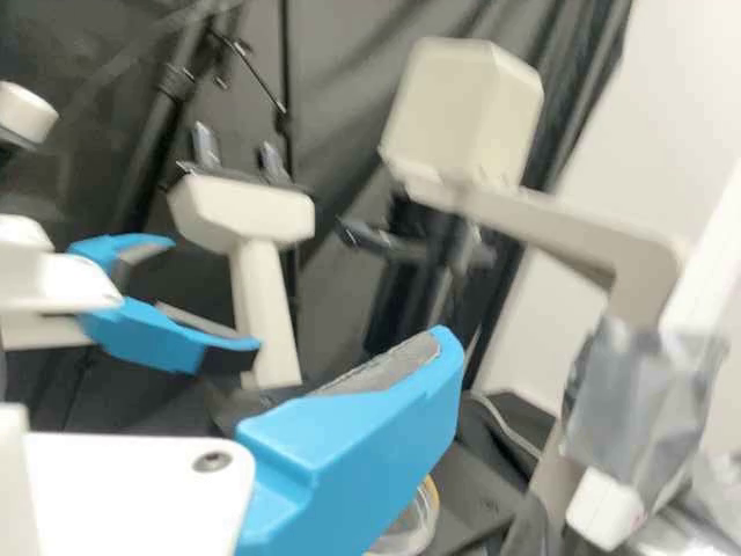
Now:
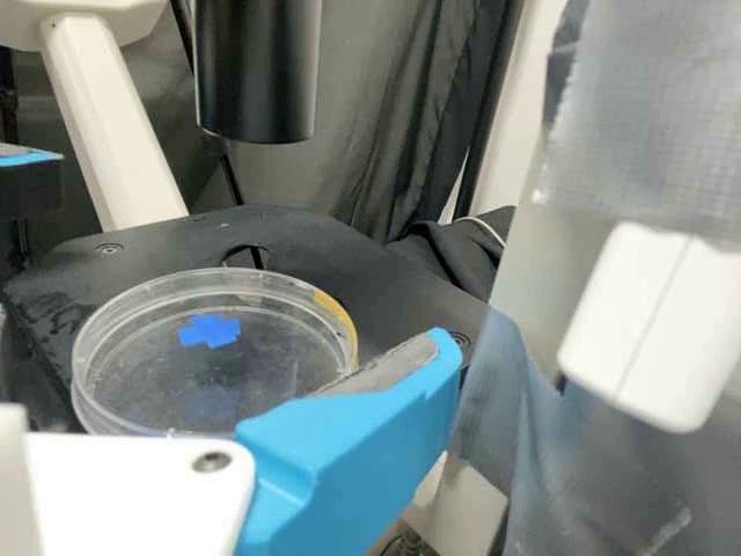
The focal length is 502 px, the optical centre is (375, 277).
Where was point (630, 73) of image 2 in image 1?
[593, 421]
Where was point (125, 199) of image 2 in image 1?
[268, 365]
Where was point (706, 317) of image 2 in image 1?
[614, 513]
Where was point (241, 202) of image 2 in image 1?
hidden
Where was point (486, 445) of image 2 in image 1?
out of view
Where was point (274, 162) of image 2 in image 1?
[317, 315]
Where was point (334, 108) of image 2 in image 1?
[374, 280]
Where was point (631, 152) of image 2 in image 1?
[592, 448]
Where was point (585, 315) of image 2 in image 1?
[575, 505]
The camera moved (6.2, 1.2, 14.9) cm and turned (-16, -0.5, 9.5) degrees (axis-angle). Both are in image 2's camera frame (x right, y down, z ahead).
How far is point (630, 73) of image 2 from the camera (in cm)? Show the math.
In image 1: (593, 421)
Lens distortion: small
Without the rotation = (593, 421) rotated by (16, 0.5, -9.5) degrees = (601, 241)
Shift in y = 241 − 73 = 168 px
Pixels from centre = 241 − 277 = -36 px
Depth = (focal length × move down − pixels from centre × move ahead) / shift = (502 × 1.2 − (-36) × 14.9) / 168 = (602.4 − (-536.4)) / 168 = 1138.8 / 168 = 6.8 cm
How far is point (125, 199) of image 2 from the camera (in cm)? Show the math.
In image 1: (268, 365)
Lens distortion: small
Without the rotation = (268, 365) rotated by (16, 0.5, -9.5) degrees = (278, 240)
Shift in x = 278 − 125 = 153 px
Pixels from centre = 278 − 375 = -97 px
Depth = (focal length × move right − pixels from centre × move ahead) / shift = (502 × 6.2 − (-97) × 14.9) / 153 = (3112.4 − (-1445.3)) / 153 = 4557.7 / 153 = 29.8 cm
